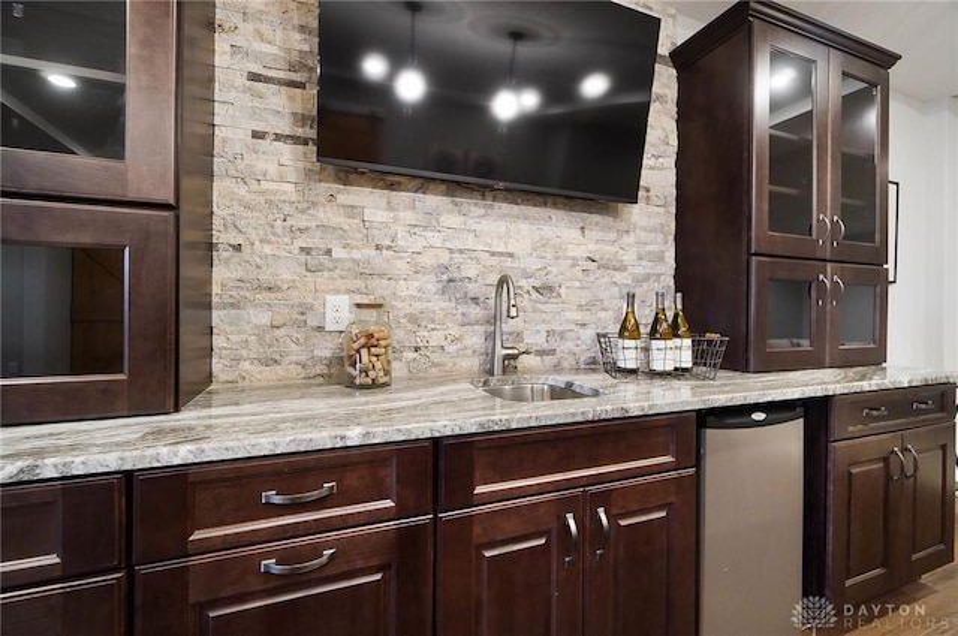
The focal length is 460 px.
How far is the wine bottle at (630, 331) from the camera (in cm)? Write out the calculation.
Edges: (631, 291), (628, 370)
Real size ~ 31.8 cm
Size in the image = sqrt((631 - 628)**2 + (370 - 291)**2) = 79 px
Depth = focal length * real size / size in the image = 460 * 31.8 / 79 = 185.2 cm
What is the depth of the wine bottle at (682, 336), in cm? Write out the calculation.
Edges: (680, 291), (684, 372)
Real size ~ 31.6 cm
Size in the image = sqrt((684 - 680)**2 + (372 - 291)**2) = 81 px
Depth = focal length * real size / size in the image = 460 * 31.6 / 81 = 179.5 cm
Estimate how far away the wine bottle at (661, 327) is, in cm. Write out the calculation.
Edges: (661, 291), (661, 373)
Real size ~ 32.0 cm
Size in the image = 373 - 291 = 82 px
Depth = focal length * real size / size in the image = 460 * 32.0 / 82 = 179.5 cm
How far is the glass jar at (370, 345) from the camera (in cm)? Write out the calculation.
Edges: (367, 302), (367, 388)
Real size ~ 27.4 cm
Size in the image = 388 - 302 = 86 px
Depth = focal length * real size / size in the image = 460 * 27.4 / 86 = 146.6 cm
